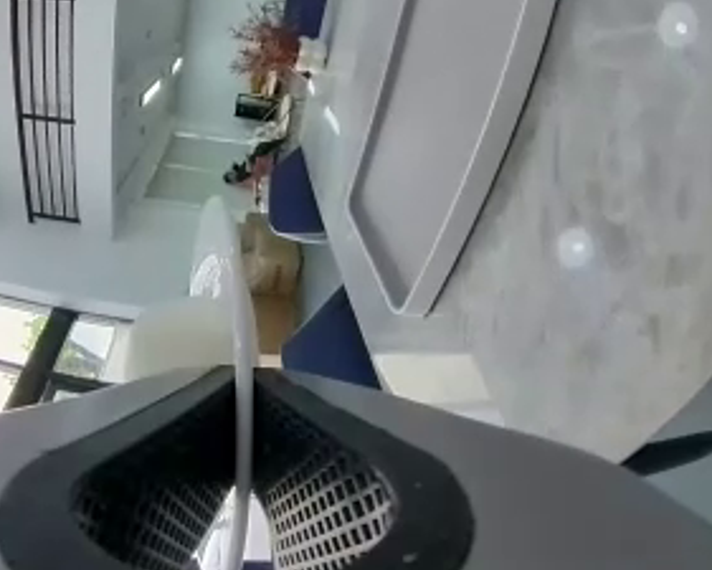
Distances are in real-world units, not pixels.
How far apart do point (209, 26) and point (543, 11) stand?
21.573 ft

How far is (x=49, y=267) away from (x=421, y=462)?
523.5 cm

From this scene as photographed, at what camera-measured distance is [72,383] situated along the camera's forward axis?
3291mm

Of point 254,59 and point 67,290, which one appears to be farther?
point 67,290

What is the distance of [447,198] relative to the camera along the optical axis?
403 mm

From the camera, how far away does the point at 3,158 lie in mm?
3388

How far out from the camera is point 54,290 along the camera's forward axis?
364.5cm

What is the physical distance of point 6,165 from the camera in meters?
3.470

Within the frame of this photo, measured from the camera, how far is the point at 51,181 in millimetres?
3851

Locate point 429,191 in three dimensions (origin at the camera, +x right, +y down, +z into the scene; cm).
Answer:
(8.5, -10.3, 43.5)

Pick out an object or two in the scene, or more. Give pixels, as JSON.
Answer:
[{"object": "plate", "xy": [236, 355]}]

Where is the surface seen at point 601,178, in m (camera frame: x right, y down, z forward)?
(0.172, -0.063, 0.250)

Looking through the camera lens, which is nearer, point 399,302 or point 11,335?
point 399,302

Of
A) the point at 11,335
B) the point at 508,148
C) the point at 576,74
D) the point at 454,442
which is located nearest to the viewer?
the point at 454,442

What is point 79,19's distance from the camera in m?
2.647

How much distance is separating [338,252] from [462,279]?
0.375 meters

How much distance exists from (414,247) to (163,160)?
644.9 cm

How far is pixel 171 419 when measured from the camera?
79mm
